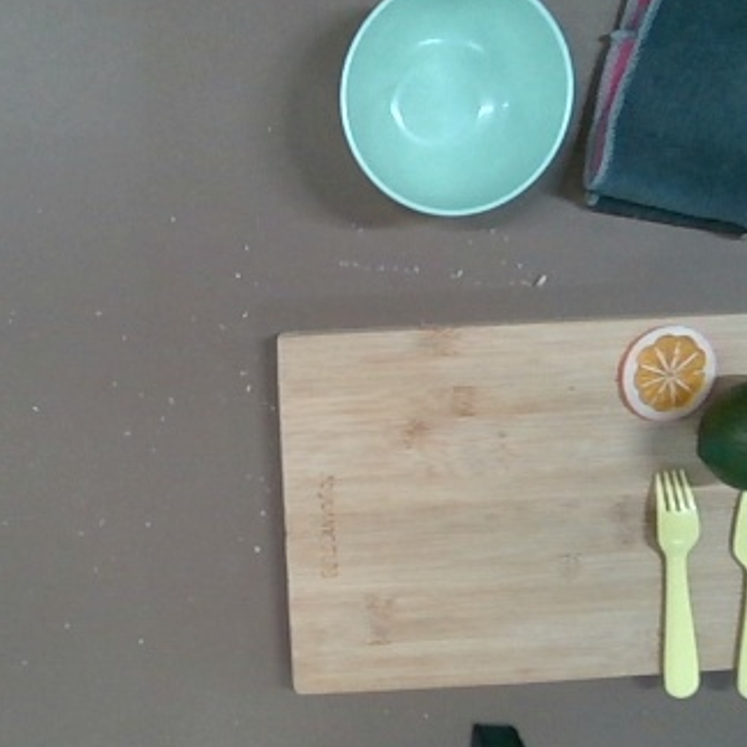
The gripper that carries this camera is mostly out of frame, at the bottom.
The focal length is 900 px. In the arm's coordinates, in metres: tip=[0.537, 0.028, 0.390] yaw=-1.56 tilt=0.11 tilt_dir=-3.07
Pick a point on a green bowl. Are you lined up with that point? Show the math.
Green bowl: pixel (456, 82)
Going straight down, the gripper lands at: (244, 370)
Offset right in the picture ≈ 0.120 m
Offset up in the picture ≈ 0.165 m
Picture right, in the arm's axes = (cos(yaw), sin(yaw)) = (cos(-1.56), sin(-1.56)) = (0.011, -1.000)
Picture up, in the arm's axes = (-sin(yaw), cos(yaw)) = (1.000, 0.011)
Move = offset right * picture right + offset up * picture up = 0.120 * (0.011, -1.000) + 0.165 * (1.000, 0.011) = (0.166, -0.118) m
Target = tip + move = (0.537, 0.028) + (0.166, -0.118) = (0.703, -0.090) m
Length of the move = sqrt(0.166^2 + (-0.118)^2) = 0.204 m
Lined up (within 0.02 m)? 0.204 >= 0.02, so no
